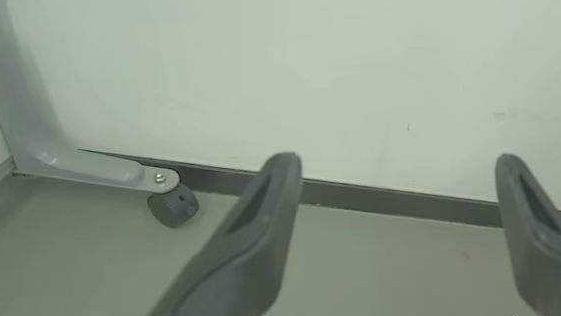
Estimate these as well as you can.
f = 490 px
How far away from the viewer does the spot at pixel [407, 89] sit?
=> 61.7 cm
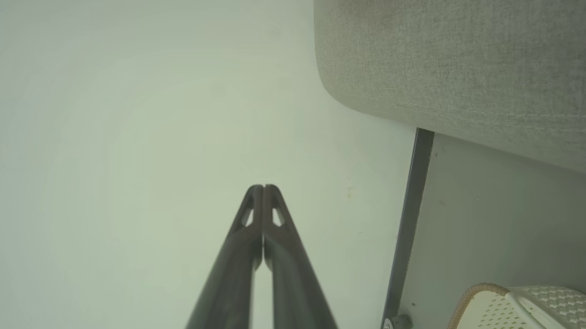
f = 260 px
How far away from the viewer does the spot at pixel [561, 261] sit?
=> 40.8 cm
